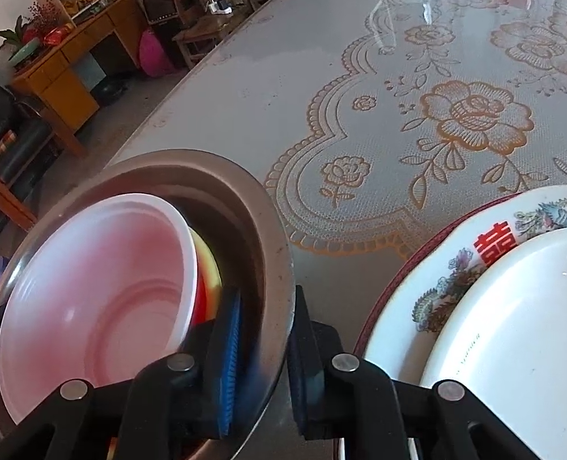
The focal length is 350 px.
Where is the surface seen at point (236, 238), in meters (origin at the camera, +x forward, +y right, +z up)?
(0.142, -0.019, -0.004)

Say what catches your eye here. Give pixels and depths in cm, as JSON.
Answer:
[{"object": "larger flowered plate", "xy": [495, 229], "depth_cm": 13.0}]

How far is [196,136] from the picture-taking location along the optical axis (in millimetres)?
308

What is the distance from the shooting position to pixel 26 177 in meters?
2.05

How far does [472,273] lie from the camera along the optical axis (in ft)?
0.42

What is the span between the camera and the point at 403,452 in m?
0.05

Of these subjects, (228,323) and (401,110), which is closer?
(228,323)

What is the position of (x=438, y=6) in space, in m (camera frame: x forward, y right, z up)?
(0.335, 0.199, 0.270)

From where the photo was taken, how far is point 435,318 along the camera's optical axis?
0.12m

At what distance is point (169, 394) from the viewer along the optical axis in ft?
0.22

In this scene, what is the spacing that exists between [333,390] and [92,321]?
5.51 inches

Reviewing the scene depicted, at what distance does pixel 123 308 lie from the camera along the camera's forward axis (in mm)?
163

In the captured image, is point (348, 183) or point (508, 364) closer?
point (508, 364)

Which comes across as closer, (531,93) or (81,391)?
(81,391)

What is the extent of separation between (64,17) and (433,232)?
117.98 inches

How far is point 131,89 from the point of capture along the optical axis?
252.2 cm

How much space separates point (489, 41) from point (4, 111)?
2.79m

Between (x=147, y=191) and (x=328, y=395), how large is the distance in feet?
0.45
